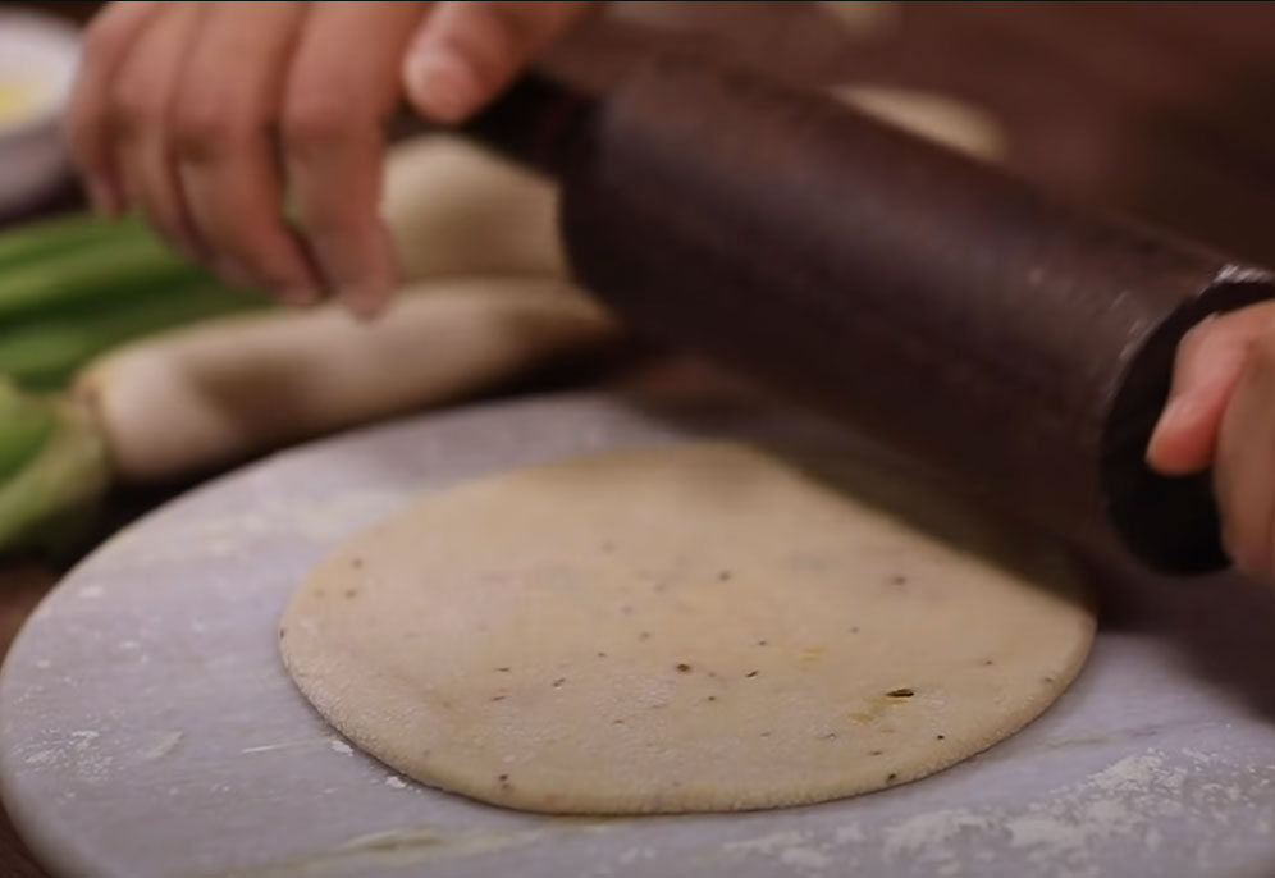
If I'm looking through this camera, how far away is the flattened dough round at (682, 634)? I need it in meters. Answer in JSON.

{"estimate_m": 0.497}

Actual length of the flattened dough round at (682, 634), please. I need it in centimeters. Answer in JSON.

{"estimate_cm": 15.5}

